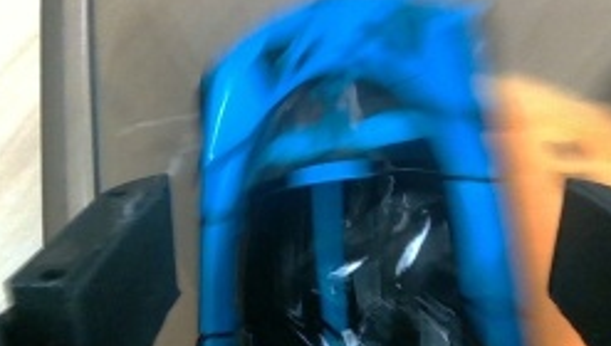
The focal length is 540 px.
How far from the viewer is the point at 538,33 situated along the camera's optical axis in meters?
0.239

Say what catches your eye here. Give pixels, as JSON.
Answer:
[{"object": "orange plush", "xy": [570, 166]}, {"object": "blue toy", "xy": [347, 129]}]

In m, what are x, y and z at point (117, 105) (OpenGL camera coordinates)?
(-0.083, 0.030, -0.239)

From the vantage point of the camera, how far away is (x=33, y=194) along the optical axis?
0.231 meters

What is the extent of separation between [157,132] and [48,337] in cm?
17.4

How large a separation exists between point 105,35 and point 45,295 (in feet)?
0.679

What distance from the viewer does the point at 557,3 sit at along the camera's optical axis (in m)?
0.242

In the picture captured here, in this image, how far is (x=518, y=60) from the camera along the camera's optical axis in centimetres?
23.6

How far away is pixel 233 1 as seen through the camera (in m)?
0.250

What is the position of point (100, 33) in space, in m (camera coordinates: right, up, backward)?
(-0.094, 0.064, -0.250)

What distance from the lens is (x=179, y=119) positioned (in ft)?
0.774

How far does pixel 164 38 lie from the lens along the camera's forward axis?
9.73 inches

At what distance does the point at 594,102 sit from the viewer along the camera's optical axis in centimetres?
22.9
